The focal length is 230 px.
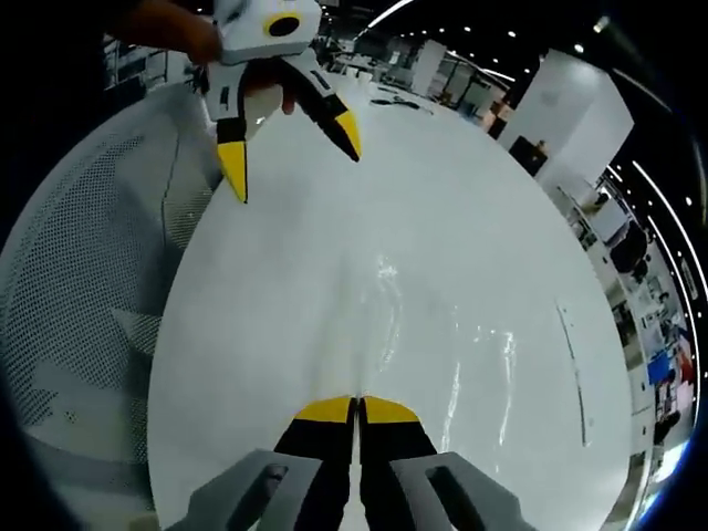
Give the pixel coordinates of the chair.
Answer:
[77,288]

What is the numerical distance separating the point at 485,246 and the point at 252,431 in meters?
0.38

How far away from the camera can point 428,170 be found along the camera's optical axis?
41.3 cm

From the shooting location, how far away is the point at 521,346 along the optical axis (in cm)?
24.1

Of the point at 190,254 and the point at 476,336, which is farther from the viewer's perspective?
the point at 476,336

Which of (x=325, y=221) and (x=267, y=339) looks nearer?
(x=267, y=339)

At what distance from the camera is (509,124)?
191.4 cm

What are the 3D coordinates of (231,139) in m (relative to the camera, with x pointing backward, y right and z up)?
(-0.128, -0.090, 0.105)

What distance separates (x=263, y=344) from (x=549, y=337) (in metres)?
0.40

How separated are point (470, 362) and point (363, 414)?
16.8 cm

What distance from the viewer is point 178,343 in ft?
0.48

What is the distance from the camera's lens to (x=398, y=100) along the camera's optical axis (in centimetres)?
76.1

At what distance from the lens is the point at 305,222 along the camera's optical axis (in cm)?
24.9

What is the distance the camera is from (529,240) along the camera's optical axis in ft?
1.33

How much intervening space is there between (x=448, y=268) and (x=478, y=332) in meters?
0.09

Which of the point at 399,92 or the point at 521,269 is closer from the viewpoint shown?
the point at 521,269

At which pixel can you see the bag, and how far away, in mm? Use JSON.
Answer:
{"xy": [387, 299], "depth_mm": 225}

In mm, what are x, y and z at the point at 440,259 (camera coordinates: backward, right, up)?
(-278, 108, 31)

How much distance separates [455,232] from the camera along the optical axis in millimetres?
319
